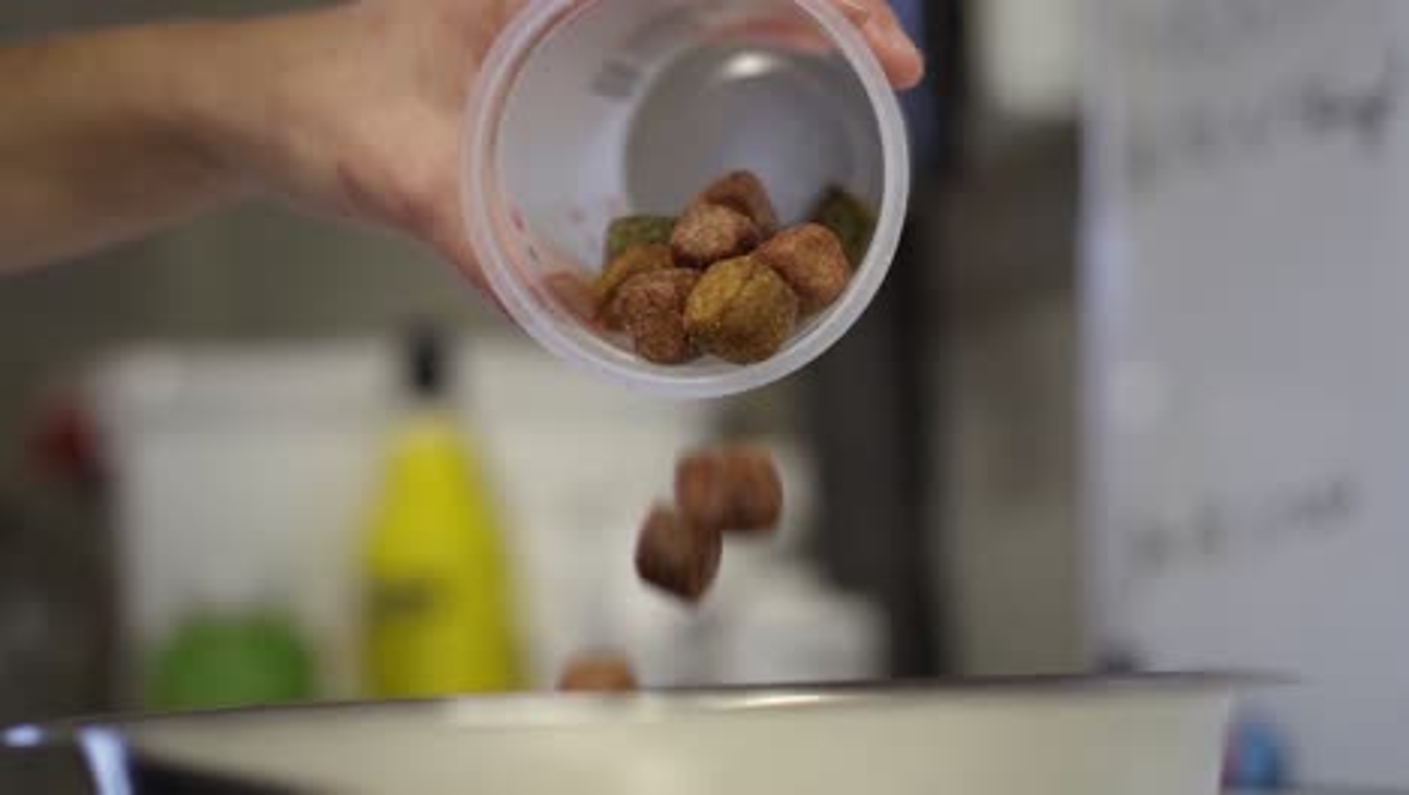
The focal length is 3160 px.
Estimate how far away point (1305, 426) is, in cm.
82.5
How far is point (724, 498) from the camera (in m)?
0.663
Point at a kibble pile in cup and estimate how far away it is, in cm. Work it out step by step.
Position in the image: (727, 272)
Edges: (594, 308), (868, 236)
Size in the image = √((868 - 594)² + (308 - 236)²) = 283 px
Actual size ≈ 5.4 cm
Depth = focal length · actual size / size in the image = 3160 · 5.4 / 283 = 60.3 cm
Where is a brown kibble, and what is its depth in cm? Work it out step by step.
Position in the image: (742, 311)
Edges: (684, 314), (796, 305)
Size in the image = √((796 - 684)² + (314 - 305)²) = 112 px
Actual size ≈ 2.1 cm
Depth = focal length · actual size / size in the image = 3160 · 2.1 / 112 = 59.2 cm
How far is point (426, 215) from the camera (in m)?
0.633
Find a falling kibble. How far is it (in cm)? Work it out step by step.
Position in the image: (730, 489)
Edges: (675, 480), (781, 498)
Size in the image = √((781 - 675)² + (498 - 480)²) = 108 px
Actual size ≈ 2.3 cm
Depth = focal length · actual size / size in the image = 3160 · 2.3 / 108 = 67.3 cm
